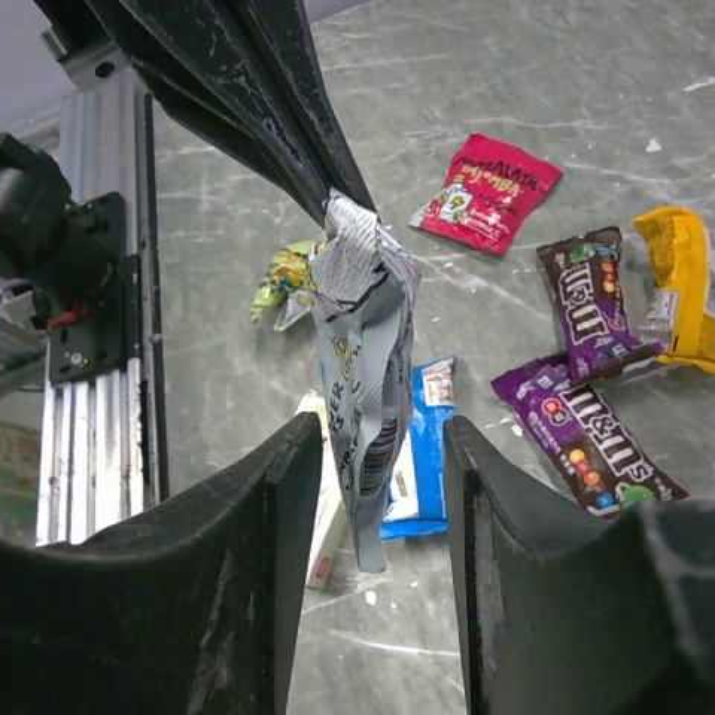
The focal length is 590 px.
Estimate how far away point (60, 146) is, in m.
0.639
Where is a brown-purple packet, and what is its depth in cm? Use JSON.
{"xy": [580, 264], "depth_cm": 40.6}
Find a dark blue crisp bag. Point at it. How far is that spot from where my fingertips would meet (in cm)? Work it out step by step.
Where the fingertips would meet: pixel (392, 419), depth ≈ 14.9 cm
Dark blue crisp bag: pixel (414, 513), depth ≈ 35.8 cm
Ahead = object depth - fingertip depth = 35.8 - 14.9 = 20.9 cm
Right of the fingertips ≈ 0.9 cm
Down from the fingertips ≈ 8.1 cm
Total distance = √(ahead² + right² + down²) = √(20.9² + 0.9² + 8.1²) = 22.4 cm
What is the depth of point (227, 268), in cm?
51.2
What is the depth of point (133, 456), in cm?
45.1
